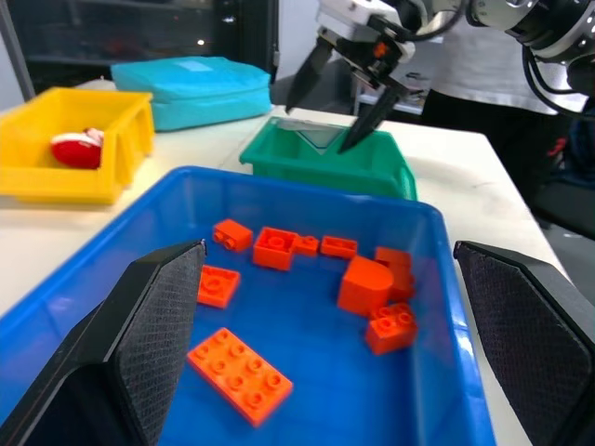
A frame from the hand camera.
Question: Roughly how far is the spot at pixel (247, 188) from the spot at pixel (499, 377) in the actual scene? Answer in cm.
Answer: 27.3 cm

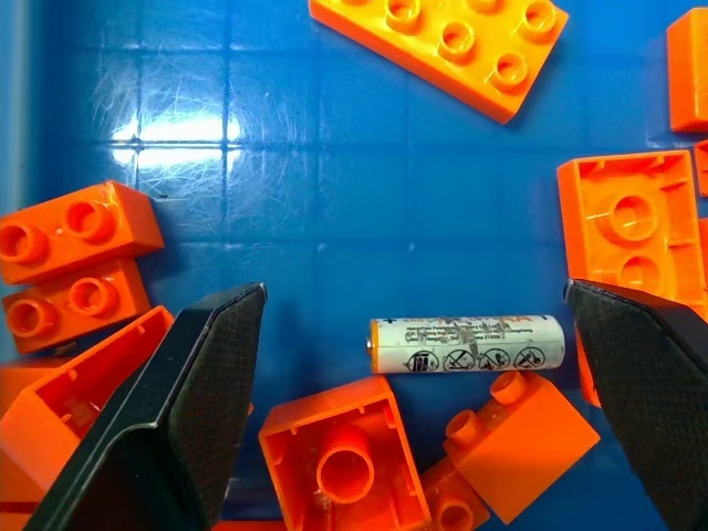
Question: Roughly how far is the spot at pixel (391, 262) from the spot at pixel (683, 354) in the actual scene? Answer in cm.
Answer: 6.8 cm

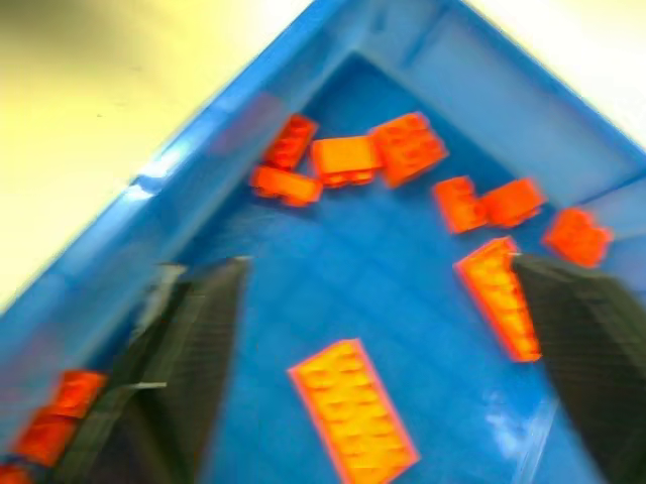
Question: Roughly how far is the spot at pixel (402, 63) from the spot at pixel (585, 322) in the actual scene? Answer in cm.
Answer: 20.6 cm

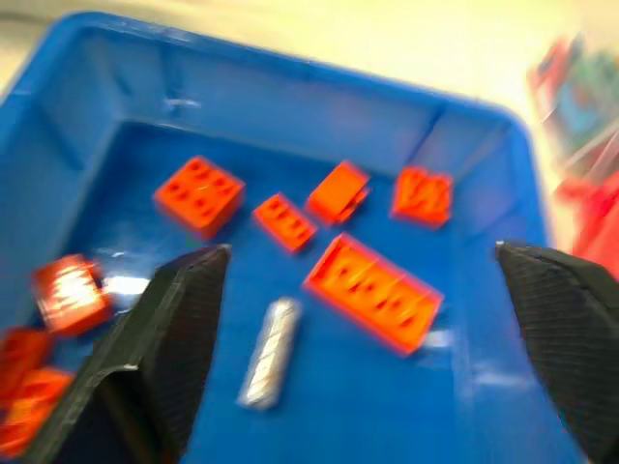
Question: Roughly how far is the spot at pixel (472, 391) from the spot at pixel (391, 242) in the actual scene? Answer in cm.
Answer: 8.8 cm

